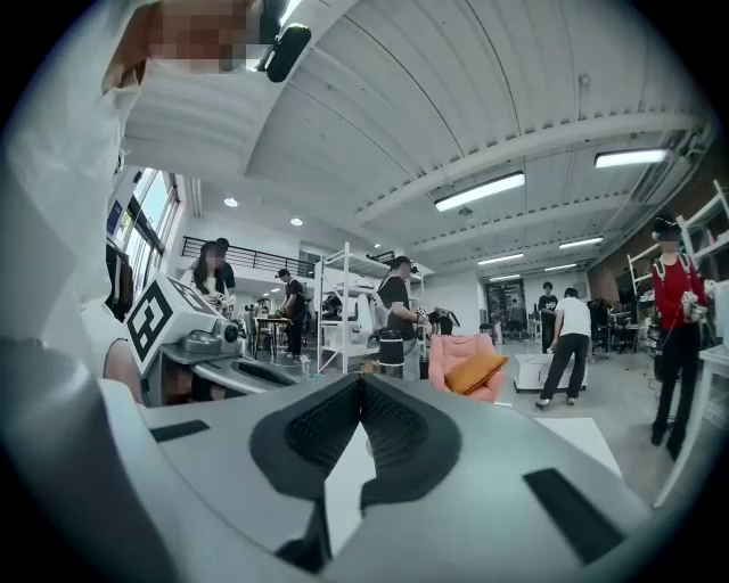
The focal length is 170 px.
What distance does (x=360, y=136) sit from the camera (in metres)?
1.524

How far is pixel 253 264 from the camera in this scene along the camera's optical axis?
691.3 centimetres

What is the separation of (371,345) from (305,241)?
8.285 meters

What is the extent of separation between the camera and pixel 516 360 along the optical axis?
285.4 centimetres

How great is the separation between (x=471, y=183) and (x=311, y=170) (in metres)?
2.307

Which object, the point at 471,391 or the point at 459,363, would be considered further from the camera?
the point at 459,363

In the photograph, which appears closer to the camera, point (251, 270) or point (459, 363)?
point (459, 363)

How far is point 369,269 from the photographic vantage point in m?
2.778

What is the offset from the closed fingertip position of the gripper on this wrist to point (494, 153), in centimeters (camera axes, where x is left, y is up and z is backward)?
(-150.0, 160.1, -124.6)

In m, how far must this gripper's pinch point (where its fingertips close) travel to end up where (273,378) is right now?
0.092

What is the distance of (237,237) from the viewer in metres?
6.342

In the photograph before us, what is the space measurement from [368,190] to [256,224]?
692.1 centimetres

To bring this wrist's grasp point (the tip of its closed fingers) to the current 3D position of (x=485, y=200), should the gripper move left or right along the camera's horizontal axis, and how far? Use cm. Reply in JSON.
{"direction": "right", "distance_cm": 211.7}

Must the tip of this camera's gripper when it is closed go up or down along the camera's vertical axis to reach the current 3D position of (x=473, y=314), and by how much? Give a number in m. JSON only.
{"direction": "down", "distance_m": 0.791}

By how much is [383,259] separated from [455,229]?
4.362 m

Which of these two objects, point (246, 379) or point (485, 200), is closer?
point (246, 379)

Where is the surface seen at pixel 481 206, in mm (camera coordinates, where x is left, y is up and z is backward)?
(-2123, 1489, -2566)

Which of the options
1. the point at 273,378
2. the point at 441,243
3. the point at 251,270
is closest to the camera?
the point at 273,378

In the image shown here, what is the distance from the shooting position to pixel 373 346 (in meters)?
2.412

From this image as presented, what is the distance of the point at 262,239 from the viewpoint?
715.7 centimetres

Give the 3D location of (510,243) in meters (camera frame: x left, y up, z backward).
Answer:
(-4.009, 1.256, -3.746)

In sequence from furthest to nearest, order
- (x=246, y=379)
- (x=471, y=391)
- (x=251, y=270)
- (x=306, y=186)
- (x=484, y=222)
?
(x=251, y=270), (x=484, y=222), (x=306, y=186), (x=471, y=391), (x=246, y=379)

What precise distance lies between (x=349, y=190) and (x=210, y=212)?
7184 mm

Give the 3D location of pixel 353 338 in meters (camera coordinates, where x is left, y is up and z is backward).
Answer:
(0.128, -0.654, -2.210)

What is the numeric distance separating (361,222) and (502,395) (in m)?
3.434

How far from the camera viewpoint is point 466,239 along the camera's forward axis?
11.475 feet

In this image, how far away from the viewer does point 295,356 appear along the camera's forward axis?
120.79 inches
